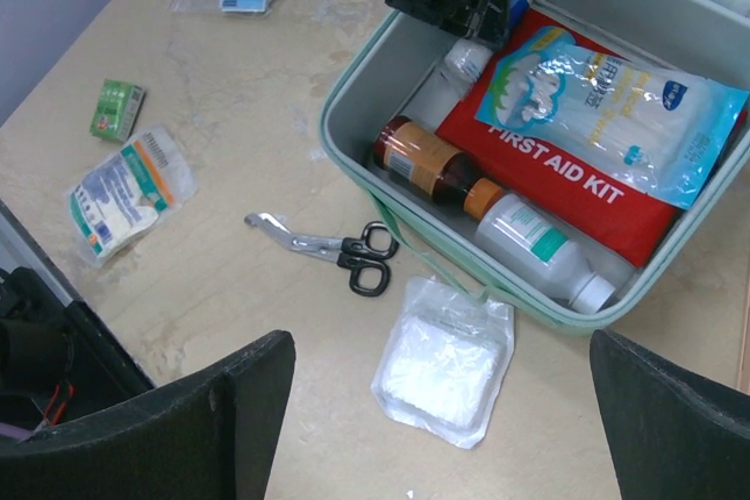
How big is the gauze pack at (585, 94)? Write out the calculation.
Physical size ≈ 17.3 cm
Edge pixels: (502, 58), (720, 153)
Size in pixels = √((720 - 502)² + (153 - 58)²) = 238 px
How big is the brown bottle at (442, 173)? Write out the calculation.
Physical size ≈ 10.0 cm
Edge pixels: (381, 132), (491, 205)
Size in pixels = √((491 - 381)² + (205 - 132)²) = 132 px
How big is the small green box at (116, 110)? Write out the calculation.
Physical size ≈ 5.8 cm
Edge pixels: (107, 139), (126, 82)
Size in pixels = √((126 - 107)² + (139 - 82)²) = 60 px
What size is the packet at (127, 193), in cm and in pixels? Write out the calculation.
Physical size ≈ 12.2 cm
Edge pixels: (77, 232), (181, 153)
Size in pixels = √((181 - 77)² + (232 - 153)²) = 131 px
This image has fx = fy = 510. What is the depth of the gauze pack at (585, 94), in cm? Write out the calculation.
Distance from the camera = focal length · physical size / size in pixels = 510 · 17.3 / 238 = 37.1 cm
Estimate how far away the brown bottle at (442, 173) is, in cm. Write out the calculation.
Distance from the camera = focal length · physical size / size in pixels = 510 · 10.0 / 132 = 38.6 cm
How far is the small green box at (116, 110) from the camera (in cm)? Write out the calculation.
Distance from the camera = focal length · physical size / size in pixels = 510 · 5.8 / 60 = 49.3 cm
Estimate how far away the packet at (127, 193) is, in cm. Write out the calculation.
Distance from the camera = focal length · physical size / size in pixels = 510 · 12.2 / 131 = 47.5 cm
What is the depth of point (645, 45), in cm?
38.2
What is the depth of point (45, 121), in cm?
52.3
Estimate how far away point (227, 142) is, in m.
0.470
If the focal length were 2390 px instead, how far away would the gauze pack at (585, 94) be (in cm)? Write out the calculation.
Distance from the camera = focal length · physical size / size in pixels = 2390 · 17.3 / 238 = 173.7 cm
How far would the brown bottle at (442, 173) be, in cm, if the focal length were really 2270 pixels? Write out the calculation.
Distance from the camera = focal length · physical size / size in pixels = 2270 · 10.0 / 132 = 172.0 cm
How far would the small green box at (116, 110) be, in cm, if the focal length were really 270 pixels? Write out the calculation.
Distance from the camera = focal length · physical size / size in pixels = 270 · 5.8 / 60 = 26.1 cm
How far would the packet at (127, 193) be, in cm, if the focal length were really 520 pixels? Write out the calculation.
Distance from the camera = focal length · physical size / size in pixels = 520 · 12.2 / 131 = 48.4 cm
